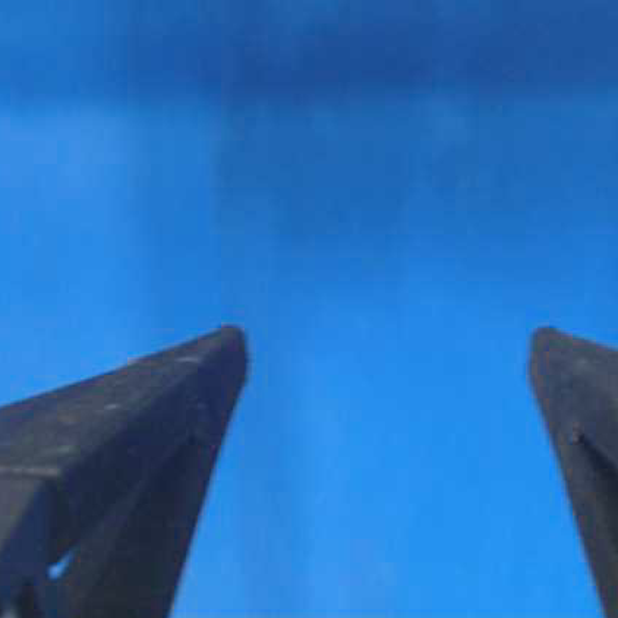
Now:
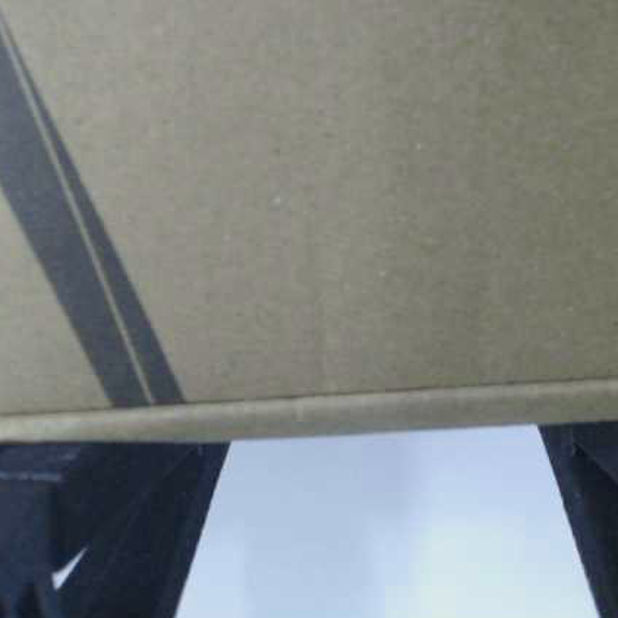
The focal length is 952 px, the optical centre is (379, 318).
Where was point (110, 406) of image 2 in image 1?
out of view
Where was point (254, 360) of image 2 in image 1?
out of view
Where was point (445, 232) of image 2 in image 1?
out of view
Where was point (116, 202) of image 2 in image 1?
out of view
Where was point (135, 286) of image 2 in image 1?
out of view
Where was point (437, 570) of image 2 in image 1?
out of view
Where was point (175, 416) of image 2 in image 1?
moved
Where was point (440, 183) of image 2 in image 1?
out of view
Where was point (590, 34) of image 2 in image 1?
out of view
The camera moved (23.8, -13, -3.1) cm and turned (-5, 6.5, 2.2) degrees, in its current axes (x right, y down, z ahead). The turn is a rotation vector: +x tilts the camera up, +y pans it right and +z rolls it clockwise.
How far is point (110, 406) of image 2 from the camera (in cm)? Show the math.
In image 1: out of view, so can't triangulate
Estimated depth ~ 10.1 cm
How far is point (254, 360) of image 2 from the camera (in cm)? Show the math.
In image 1: out of view, so can't triangulate
Estimated depth ~ 9.8 cm
